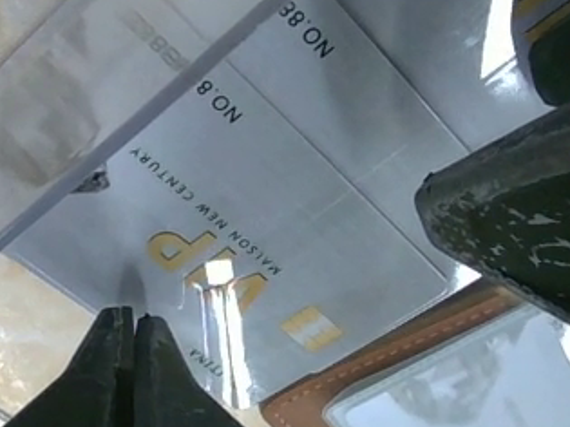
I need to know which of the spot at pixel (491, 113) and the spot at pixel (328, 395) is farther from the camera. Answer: the spot at pixel (328, 395)
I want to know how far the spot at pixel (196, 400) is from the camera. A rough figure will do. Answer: 4 in
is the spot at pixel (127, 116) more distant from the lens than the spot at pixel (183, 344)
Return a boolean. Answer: false
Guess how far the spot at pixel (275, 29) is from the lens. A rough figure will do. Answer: 5 in
